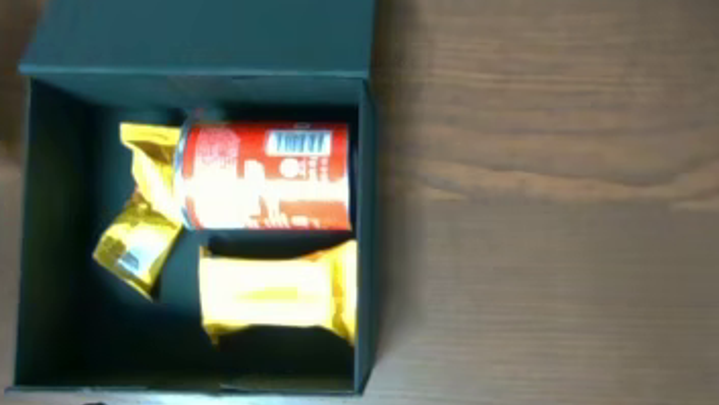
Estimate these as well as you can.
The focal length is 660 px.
- the spot at pixel [347, 208] depth: 0.391 m
- the spot at pixel [200, 151] z-depth: 0.394 m
- depth separation the spot at pixel [306, 19] to the spot at pixel [410, 15]: 0.060 m
- the spot at pixel [196, 5] range from camera: 0.413 m
- the spot at pixel [597, 290] camera range: 0.434 m
- distance camera to the spot at pixel [278, 21]: 0.401 m
